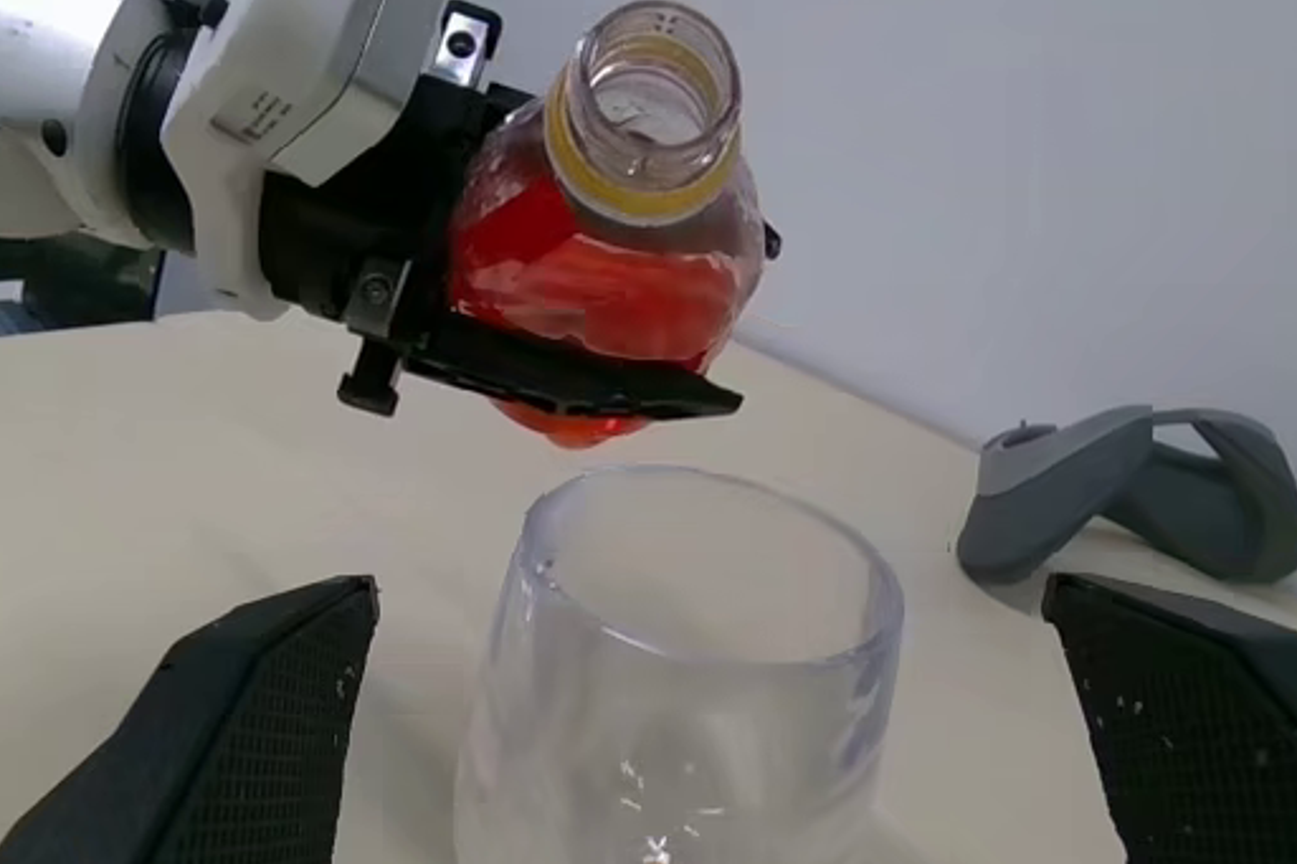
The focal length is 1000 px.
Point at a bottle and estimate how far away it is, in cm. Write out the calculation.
Position in the image: (606, 226)
Edges: (582, 345), (669, 4)
Size in the image = sqrt((669 - 582)^2 + (345 - 4)^2) = 352 px
True size ≈ 6.4 cm
Distance = focal length * true size / size in the image = 1000 * 6.4 / 352 = 18.2 cm
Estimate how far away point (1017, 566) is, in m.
0.51
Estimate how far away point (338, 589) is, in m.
0.09
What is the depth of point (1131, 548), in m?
0.57
